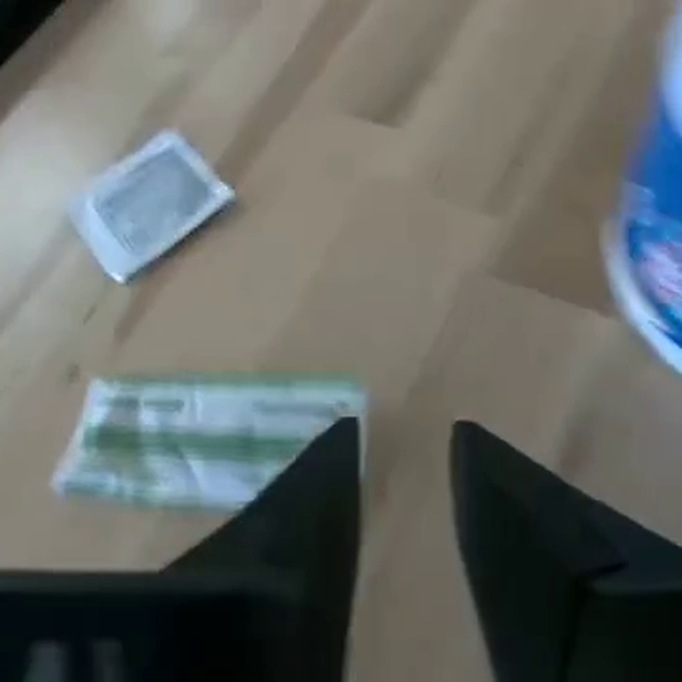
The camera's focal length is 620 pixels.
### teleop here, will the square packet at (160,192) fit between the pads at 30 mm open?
No.

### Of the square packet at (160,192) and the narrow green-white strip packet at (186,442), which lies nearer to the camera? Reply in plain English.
The narrow green-white strip packet, I think.

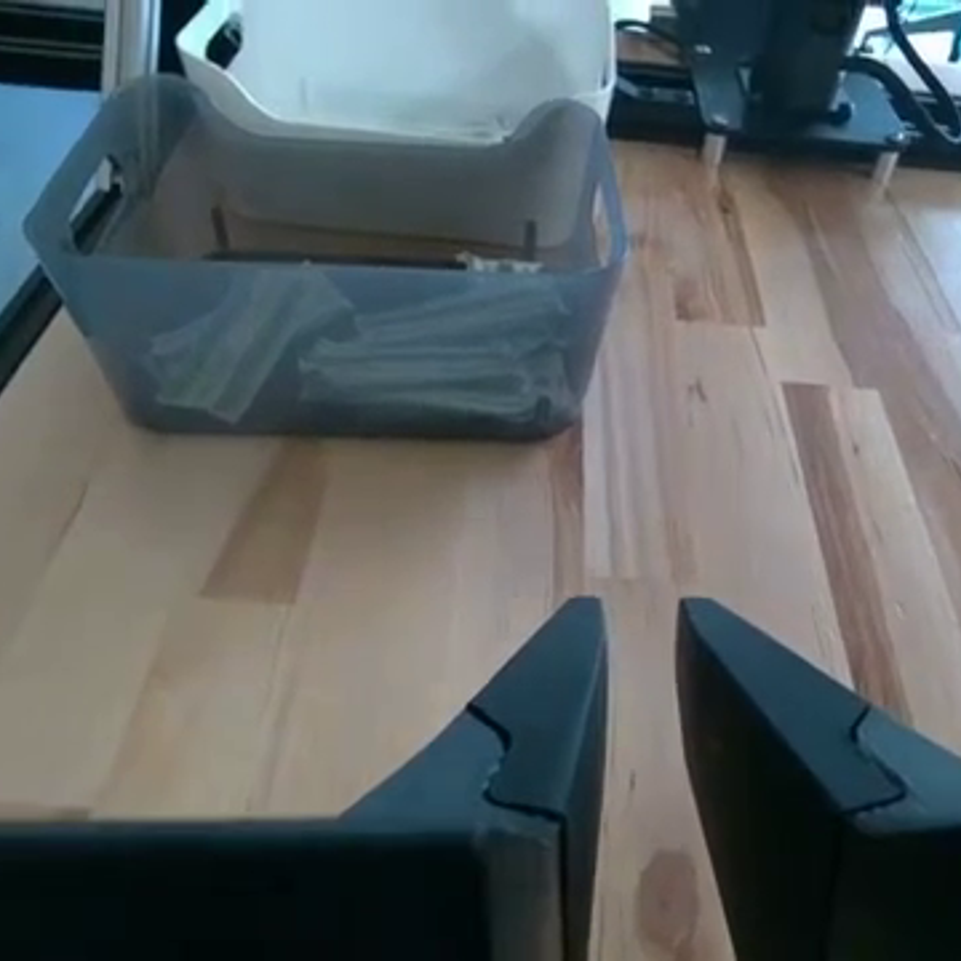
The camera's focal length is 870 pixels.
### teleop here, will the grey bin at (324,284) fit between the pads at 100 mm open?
No.

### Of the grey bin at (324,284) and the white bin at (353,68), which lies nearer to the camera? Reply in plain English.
The grey bin, I think.

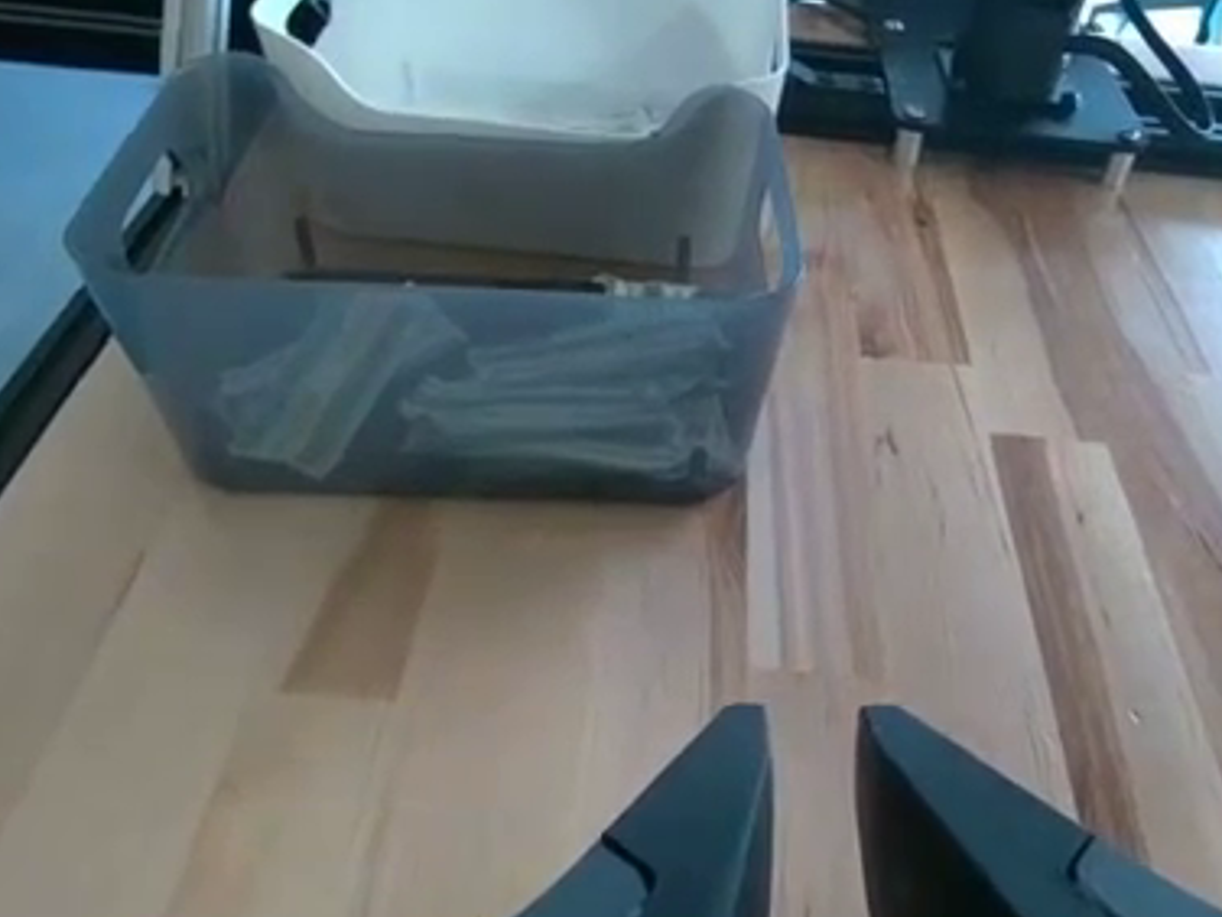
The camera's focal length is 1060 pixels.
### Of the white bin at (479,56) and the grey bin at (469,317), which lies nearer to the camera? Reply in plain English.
The grey bin, I think.

